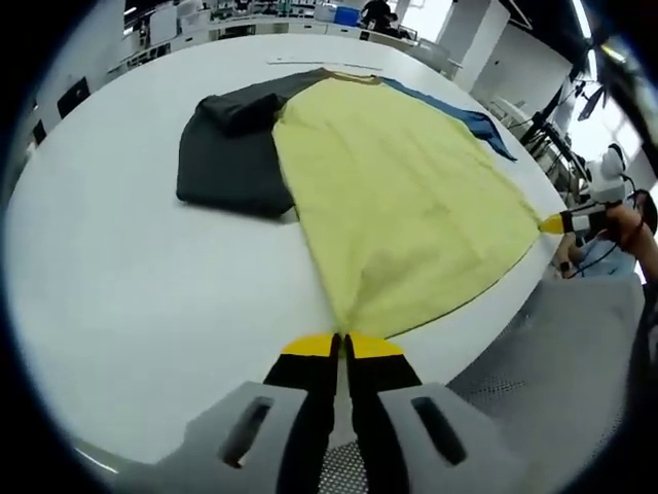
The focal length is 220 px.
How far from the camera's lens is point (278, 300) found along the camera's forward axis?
0.426 ft

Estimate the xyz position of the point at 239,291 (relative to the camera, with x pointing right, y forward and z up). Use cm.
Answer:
(-6.4, 12.6, -3.2)

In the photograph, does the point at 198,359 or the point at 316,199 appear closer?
the point at 198,359

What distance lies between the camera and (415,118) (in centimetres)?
28.4

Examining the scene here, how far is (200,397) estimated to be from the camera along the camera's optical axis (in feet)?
0.285

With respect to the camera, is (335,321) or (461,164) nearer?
(335,321)

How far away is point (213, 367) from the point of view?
0.099 metres

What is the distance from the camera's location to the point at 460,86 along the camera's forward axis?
298.2 cm

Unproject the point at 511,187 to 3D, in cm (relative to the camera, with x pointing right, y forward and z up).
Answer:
(28.6, 26.7, 8.9)

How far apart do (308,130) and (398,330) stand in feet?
0.684

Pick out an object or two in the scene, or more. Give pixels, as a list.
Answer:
- table (134, 298)

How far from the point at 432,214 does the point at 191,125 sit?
0.943 ft

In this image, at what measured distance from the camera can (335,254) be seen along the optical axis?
0.490 feet

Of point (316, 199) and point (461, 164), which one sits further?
point (461, 164)

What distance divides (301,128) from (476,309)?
248 millimetres

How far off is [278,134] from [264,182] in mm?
74

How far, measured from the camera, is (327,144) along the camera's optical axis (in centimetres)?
20.2

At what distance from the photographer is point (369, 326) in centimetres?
13.1
